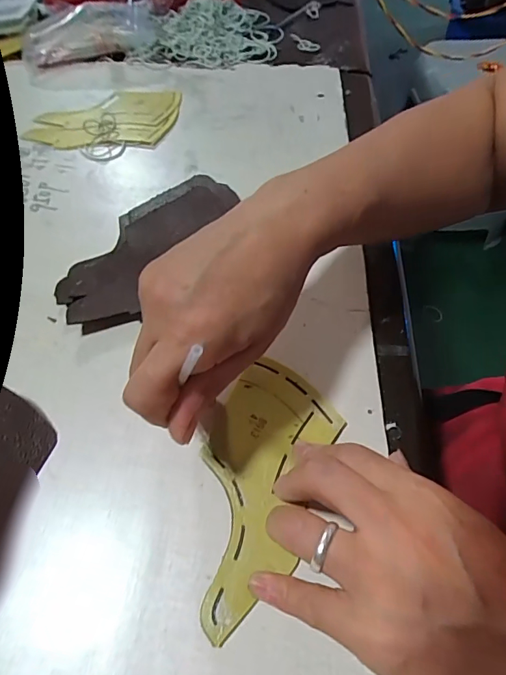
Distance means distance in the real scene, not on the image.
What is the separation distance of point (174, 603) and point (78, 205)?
324mm

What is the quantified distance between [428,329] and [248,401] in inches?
43.58

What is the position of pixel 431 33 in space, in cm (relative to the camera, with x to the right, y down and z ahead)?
(51.2, -87.2, 122.4)

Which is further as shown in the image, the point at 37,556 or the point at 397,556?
the point at 37,556

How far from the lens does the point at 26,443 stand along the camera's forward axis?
255 mm

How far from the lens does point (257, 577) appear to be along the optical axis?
21.3 centimetres

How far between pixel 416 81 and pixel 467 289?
0.59 m

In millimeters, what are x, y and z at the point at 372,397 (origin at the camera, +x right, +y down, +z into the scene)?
(77, 38, 276)

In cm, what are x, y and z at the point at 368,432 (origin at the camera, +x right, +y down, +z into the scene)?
(7.1, 5.9, 26.3)

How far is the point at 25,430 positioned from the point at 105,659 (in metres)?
0.13

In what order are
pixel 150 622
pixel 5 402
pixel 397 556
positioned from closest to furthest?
pixel 397 556 < pixel 150 622 < pixel 5 402

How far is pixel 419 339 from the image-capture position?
125.5 centimetres

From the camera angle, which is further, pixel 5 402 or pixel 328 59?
pixel 328 59

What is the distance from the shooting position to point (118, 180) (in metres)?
0.40

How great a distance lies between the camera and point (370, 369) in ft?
0.94

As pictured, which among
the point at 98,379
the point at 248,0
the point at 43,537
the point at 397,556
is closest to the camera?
the point at 397,556

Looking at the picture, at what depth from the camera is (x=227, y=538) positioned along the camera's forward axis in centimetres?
22.9

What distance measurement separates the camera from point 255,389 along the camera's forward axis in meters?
0.27

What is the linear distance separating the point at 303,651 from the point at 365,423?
0.405ft

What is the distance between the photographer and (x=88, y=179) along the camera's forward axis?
1.314 ft

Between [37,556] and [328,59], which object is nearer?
[37,556]

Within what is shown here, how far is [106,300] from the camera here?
30.5 cm

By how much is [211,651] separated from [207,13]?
0.67 metres
